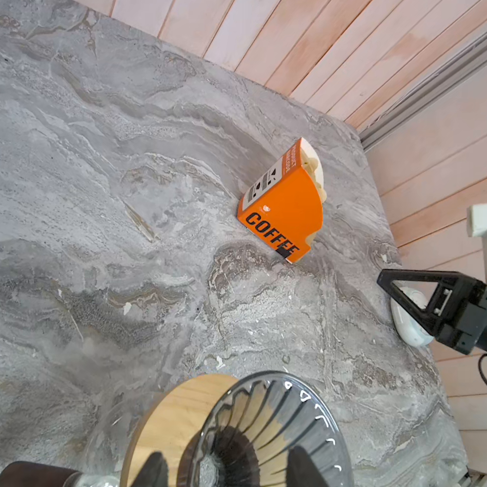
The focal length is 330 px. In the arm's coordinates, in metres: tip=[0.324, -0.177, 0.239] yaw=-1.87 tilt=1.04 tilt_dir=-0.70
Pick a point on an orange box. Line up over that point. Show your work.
Orange box: pixel (279, 213)
Going straight down, the gripper lands at: (62, 456)
Gap right in the image ≈ 0.199 m
Gap up in the image ≈ 0.262 m
Image right, in the arm's axes = (cos(yaw), sin(yaw)) = (cos(-1.87), sin(-1.87)) = (-0.295, -0.956)
Image up, in the arm's axes = (-sin(yaw), cos(yaw)) = (0.956, -0.295)
Move = gap right × image right + gap up × image up = 0.199 × (-0.295, -0.956) + 0.262 × (0.956, -0.295) = (0.192, -0.268) m
Goal = tip + move = (0.324, -0.177) + (0.192, -0.268) = (0.516, -0.445) m
Distance to move = √(0.192² + (-0.268)²) = 0.330 m
Lined up already (within 0.02 m)? 0.330 ≥ 0.02, so no
